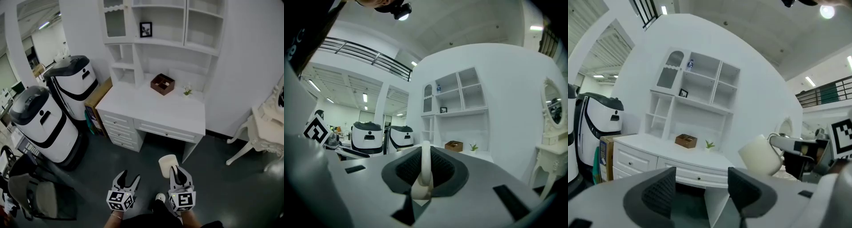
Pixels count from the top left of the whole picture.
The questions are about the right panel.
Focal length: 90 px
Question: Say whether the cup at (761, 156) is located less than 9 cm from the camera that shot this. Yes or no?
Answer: no

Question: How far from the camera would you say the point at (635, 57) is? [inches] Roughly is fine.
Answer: 47 in

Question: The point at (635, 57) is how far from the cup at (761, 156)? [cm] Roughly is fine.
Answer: 217 cm

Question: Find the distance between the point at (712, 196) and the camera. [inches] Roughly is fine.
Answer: 28 in

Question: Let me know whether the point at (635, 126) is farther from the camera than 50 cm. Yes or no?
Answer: yes

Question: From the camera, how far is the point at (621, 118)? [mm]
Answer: 870 mm

